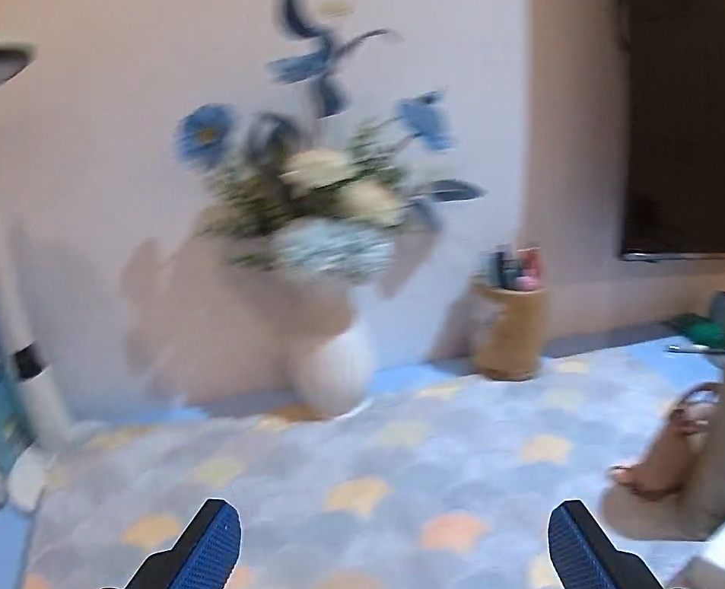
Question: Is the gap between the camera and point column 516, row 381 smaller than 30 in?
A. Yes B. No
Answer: A. Yes

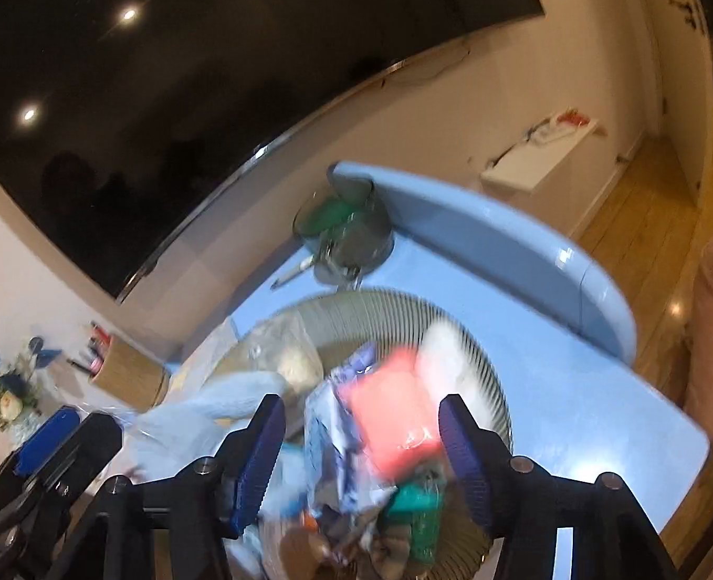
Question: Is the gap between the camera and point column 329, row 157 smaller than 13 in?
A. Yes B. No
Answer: B. No

